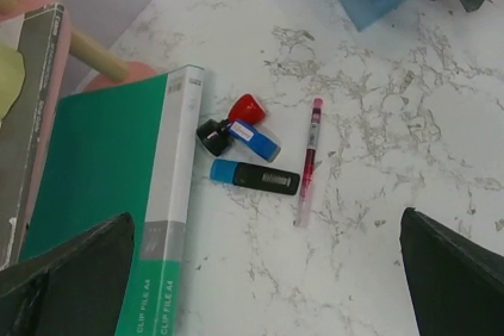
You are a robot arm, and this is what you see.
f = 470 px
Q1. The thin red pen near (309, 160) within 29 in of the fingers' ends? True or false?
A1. true

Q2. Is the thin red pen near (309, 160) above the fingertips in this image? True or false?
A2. true

